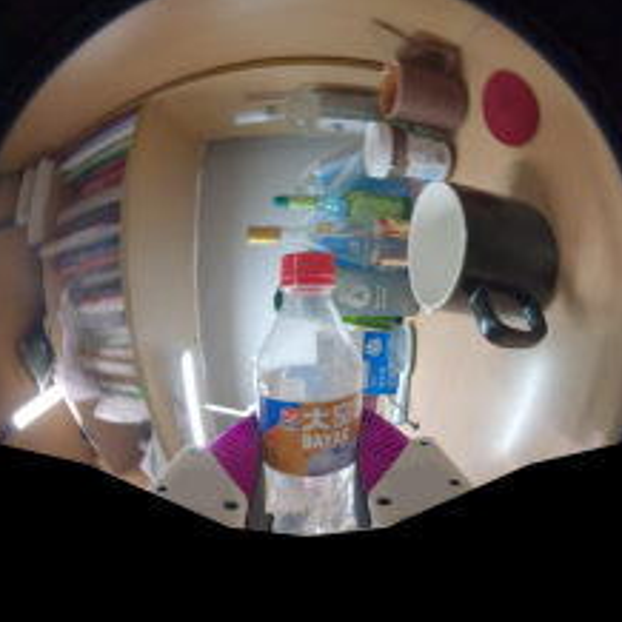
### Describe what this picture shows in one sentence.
A gripper with purple ribbed fingers holds a clear, red-capped plastic bottle in front of a pale wooden surface with a dark mug, several bottles and jars, and shelves of books to the side.

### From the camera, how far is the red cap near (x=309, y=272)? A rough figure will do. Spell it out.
ten centimetres

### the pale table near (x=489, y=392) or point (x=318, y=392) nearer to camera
point (x=318, y=392)

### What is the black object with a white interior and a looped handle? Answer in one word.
Mug

